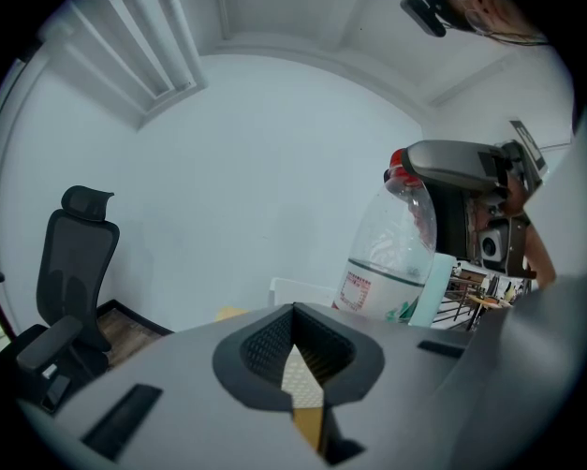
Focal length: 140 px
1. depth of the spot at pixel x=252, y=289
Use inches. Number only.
33.5
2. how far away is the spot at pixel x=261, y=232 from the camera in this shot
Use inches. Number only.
32.6
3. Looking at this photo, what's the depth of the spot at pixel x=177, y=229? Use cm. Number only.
74.5
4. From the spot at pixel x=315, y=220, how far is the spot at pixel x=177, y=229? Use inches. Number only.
35.0
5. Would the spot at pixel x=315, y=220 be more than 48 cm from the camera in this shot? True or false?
True.
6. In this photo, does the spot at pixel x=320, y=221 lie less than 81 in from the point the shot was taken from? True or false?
True.
